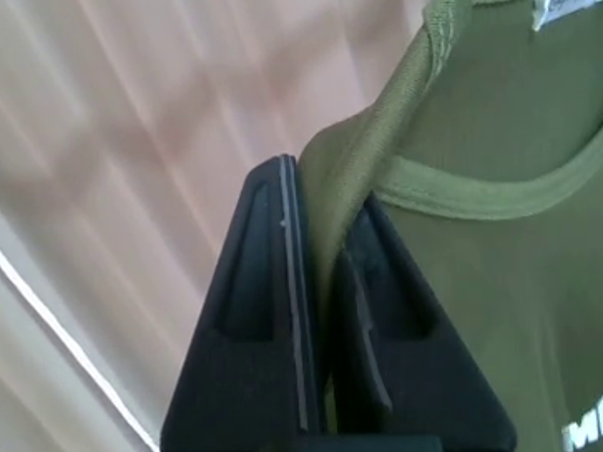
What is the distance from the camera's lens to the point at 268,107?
0.749 metres

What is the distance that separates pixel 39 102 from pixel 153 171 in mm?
167

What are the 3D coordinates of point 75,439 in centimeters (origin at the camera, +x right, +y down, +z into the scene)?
(-35.2, 33.2, 82.7)

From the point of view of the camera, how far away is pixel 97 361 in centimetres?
78.8

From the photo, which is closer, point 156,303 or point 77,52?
point 77,52

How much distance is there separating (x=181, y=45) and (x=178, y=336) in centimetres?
44.1

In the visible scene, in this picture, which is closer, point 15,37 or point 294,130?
point 15,37

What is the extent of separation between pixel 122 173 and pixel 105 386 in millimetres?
343

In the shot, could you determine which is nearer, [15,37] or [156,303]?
[15,37]

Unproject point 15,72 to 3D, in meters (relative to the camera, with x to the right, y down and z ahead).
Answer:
(-0.322, -0.173, 0.578)

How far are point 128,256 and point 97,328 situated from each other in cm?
11.9

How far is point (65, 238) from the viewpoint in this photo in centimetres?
69.0

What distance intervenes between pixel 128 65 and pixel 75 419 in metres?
0.539

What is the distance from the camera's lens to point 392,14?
791 mm

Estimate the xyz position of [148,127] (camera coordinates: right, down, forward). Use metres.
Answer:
(-0.198, -0.128, 0.680)

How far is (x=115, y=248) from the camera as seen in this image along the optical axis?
2.390ft

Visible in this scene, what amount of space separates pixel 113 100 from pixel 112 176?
0.101 metres

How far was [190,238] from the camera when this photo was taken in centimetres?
77.5

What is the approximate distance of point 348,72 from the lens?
0.791m

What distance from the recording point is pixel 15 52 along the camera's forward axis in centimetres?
56.9

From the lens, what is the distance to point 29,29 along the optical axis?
566 mm
